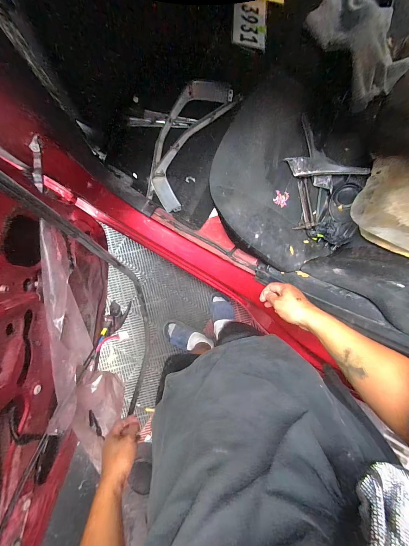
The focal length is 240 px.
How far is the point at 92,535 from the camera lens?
366 millimetres

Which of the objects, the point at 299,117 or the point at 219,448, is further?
the point at 299,117

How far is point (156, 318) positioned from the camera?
126.8cm

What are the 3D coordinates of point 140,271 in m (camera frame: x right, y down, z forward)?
(-0.334, -0.007, 1.261)

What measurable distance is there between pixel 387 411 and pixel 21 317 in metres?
0.591

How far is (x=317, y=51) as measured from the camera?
687 millimetres

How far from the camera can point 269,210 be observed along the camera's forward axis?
69.7 centimetres

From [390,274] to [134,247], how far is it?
3.553ft

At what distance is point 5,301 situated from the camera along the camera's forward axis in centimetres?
38.1

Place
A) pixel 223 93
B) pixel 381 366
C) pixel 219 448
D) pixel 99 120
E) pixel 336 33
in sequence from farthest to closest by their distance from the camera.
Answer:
pixel 223 93, pixel 99 120, pixel 336 33, pixel 381 366, pixel 219 448

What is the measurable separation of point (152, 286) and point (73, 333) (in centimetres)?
75.4

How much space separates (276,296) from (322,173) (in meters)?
0.432

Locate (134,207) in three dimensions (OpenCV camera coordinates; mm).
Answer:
(-256, -241, 895)

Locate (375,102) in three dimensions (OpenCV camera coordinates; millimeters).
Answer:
(457, -454, 624)

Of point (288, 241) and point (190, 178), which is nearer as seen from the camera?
point (288, 241)

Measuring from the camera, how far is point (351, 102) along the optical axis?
0.657 metres

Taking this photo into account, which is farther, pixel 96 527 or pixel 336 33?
pixel 336 33

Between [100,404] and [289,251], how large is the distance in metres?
0.663

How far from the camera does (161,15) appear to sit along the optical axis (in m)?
0.813

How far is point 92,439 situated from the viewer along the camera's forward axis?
553 millimetres

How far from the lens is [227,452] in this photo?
25.7 centimetres

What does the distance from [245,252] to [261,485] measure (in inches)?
28.27

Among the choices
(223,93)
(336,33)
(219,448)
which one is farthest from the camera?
(223,93)
